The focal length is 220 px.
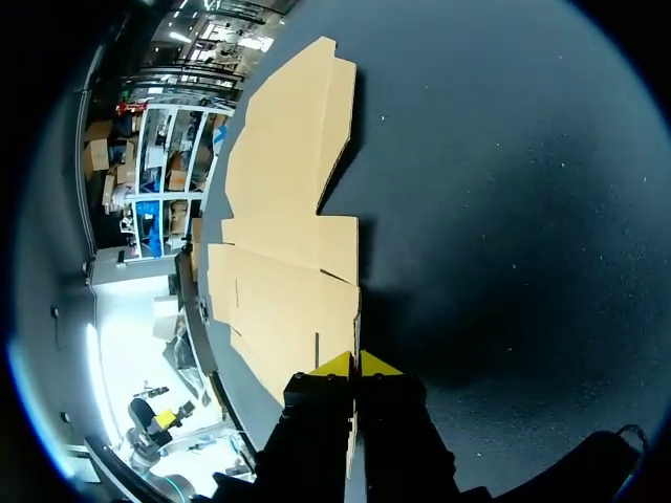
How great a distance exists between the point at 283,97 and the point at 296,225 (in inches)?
5.98

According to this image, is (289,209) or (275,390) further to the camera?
(275,390)

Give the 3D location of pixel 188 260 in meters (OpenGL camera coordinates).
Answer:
(-1.704, 0.081, -1.840)

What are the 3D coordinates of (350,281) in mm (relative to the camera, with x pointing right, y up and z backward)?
(-1, -8, -129)

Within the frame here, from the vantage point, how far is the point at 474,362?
0.082m

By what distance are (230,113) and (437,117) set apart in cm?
262.7

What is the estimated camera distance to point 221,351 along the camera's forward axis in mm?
475

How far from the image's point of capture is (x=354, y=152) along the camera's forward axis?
4.76 inches

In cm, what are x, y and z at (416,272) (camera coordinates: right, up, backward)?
(3.1, -0.2, -10.1)

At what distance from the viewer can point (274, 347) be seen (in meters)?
0.217

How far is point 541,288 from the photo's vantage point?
61mm

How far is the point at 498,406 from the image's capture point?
7.1 cm

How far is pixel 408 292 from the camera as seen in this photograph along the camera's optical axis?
4.13 inches

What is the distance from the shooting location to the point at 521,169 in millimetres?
62

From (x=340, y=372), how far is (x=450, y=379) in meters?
0.054

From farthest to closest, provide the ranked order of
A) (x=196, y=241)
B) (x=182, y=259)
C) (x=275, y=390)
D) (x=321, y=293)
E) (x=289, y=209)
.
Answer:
(x=182, y=259) > (x=196, y=241) > (x=275, y=390) > (x=289, y=209) > (x=321, y=293)

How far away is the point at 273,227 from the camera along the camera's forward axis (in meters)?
0.193

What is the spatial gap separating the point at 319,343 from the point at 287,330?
4.7 cm

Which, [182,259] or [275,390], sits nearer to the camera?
[275,390]

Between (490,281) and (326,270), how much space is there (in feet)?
0.323

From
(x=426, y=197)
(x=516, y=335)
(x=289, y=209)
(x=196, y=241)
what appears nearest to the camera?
(x=516, y=335)

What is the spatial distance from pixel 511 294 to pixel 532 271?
1.3 centimetres

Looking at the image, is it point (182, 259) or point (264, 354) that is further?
point (182, 259)
